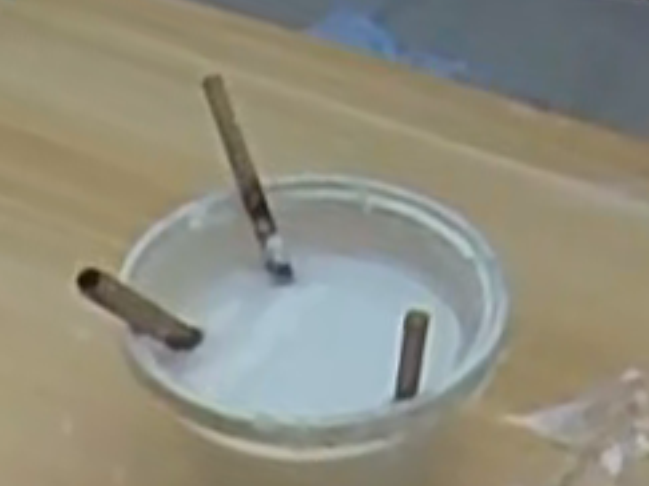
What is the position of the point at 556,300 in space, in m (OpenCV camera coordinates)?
(0.082, 0.020, 0.679)

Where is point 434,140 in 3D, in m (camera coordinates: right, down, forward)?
(0.043, -0.040, 0.752)

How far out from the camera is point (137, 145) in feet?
2.482

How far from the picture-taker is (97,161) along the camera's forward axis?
0.745 meters

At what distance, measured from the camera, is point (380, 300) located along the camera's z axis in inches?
23.44

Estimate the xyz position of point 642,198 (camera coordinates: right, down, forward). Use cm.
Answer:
(11.9, -1.7, 72.0)

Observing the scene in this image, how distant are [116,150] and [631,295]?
8.19 inches

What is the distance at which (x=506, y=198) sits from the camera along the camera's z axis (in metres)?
0.718

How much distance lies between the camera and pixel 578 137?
2.447 ft

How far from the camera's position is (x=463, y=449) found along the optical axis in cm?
60.9

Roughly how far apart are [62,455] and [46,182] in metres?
0.145

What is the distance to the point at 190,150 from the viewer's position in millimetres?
757

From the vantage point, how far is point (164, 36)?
2.584 ft

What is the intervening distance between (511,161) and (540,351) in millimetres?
106

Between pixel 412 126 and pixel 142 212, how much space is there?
0.356 feet

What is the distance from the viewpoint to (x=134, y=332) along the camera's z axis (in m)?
0.546

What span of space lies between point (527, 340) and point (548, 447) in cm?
4.7
